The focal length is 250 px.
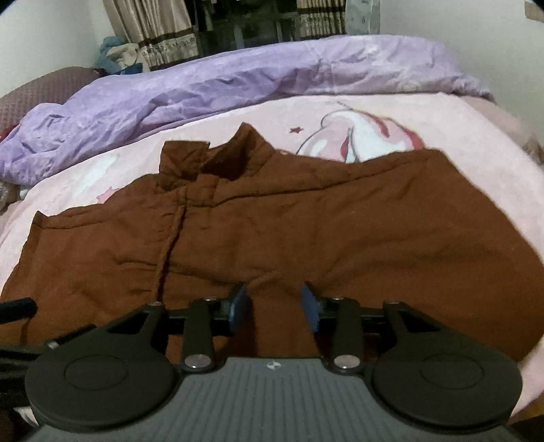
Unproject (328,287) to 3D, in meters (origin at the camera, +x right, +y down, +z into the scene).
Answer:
(0.028, 0.032, 0.135)

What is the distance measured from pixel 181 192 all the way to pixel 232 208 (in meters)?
0.06

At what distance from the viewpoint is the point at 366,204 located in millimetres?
169

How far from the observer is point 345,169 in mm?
195

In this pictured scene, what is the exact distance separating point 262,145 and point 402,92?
1.452 ft

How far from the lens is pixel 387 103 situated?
464 mm

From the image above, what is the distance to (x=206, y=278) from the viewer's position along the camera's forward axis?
14.7 cm

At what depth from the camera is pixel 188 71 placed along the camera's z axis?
0.72 m

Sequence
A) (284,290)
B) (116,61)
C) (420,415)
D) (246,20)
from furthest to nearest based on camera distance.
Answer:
(246,20)
(116,61)
(284,290)
(420,415)

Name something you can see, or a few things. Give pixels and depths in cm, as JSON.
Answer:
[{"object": "stand-up collar", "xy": [249, 151], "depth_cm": 30.2}]

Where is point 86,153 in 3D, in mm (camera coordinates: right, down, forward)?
(-518, -207, 528)

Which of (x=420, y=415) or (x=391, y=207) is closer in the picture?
(x=420, y=415)

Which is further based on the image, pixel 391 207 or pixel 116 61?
pixel 116 61

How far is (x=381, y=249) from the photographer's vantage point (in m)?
0.14

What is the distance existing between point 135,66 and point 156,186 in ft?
7.67

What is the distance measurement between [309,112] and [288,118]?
0.05m

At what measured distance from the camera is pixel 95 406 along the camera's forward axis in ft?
0.11

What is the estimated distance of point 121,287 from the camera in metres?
0.14
